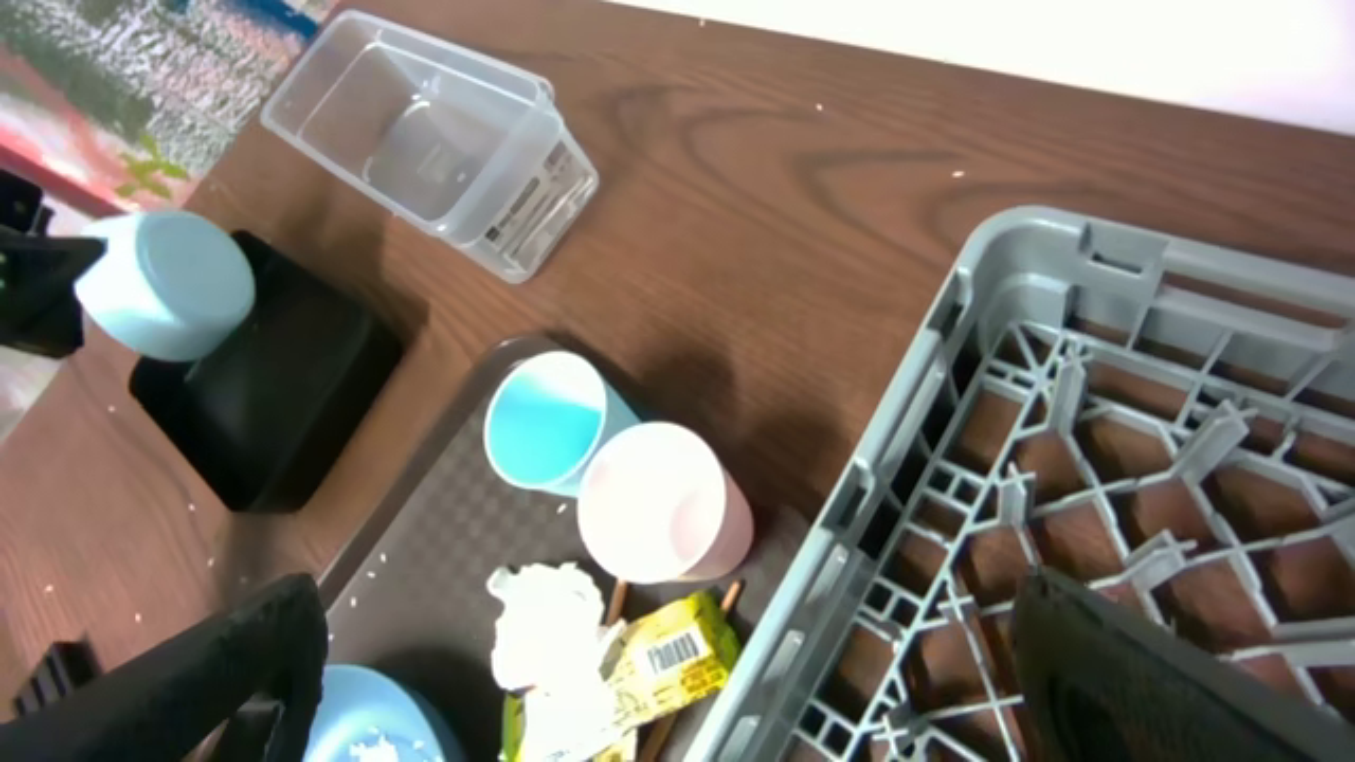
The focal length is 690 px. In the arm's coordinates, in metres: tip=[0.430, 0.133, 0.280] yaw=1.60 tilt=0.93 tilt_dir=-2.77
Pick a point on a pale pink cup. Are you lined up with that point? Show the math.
Pale pink cup: at (665, 517)
Spot straight below the gripper: (907, 677)
Offset right in the image ~ -0.108 m
Offset up in the image ~ 0.077 m
Image right, in the arm's axes = (cos(yaw), sin(yaw)) = (cos(1.60), sin(1.60)) = (-0.029, 1.000)
Image up, in the arm's axes = (-sin(yaw), cos(yaw)) = (-1.000, -0.029)
Move = offset right * image right + offset up * image up = -0.108 * (-0.029, 1.000) + 0.077 * (-1.000, -0.029) = (-0.074, -0.110) m
New position = tip + move = (0.430, 0.133) + (-0.074, -0.110) = (0.356, 0.023) m
Distance to move = sqrt((-0.074)**2 + (-0.110)**2) = 0.133 m
Lined up (within 0.02 m)? 0.133 >= 0.02, so no
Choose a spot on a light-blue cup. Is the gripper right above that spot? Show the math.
Light-blue cup: at (557, 411)
Spot straight below the gripper: (907, 677)
Offset right in the image ~ -0.174 m
Offset up in the image ~ 0.143 m
Image right, in the arm's axes = (cos(yaw), sin(yaw)) = (cos(1.60), sin(1.60)) = (-0.029, 1.000)
Image up, in the arm's axes = (-sin(yaw), cos(yaw)) = (-1.000, -0.029)
Move = offset right * image right + offset up * image up = -0.174 * (-0.029, 1.000) + 0.143 * (-1.000, -0.029) = (-0.138, -0.178) m
New position = tip + move = (0.430, 0.133) + (-0.138, -0.178) = (0.292, -0.045) m
Distance to move = sqrt((-0.138)**2 + (-0.178)**2) = 0.225 m
Lined up (within 0.02 m)? 0.225 >= 0.02, so no
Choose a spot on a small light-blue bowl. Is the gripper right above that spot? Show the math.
Small light-blue bowl: at (369, 710)
Spot straight below the gripper: (907, 677)
Offset right in the image ~ -0.325 m
Offset up in the image ~ -0.021 m
Image right, in the arm's axes = (cos(yaw), sin(yaw)) = (cos(1.60), sin(1.60)) = (-0.029, 1.000)
Image up, in the arm's axes = (-sin(yaw), cos(yaw)) = (-1.000, -0.029)
Move = offset right * image right + offset up * image up = -0.325 * (-0.029, 1.000) + (-0.021) * (-1.000, -0.029) = (0.030, -0.324) m
New position = tip + move = (0.430, 0.133) + (0.030, -0.324) = (0.460, -0.191) m
Distance to move = sqrt(0.030**2 + (-0.324)**2) = 0.325 m
Lined up (within 0.02 m)? 0.325 >= 0.02, so no
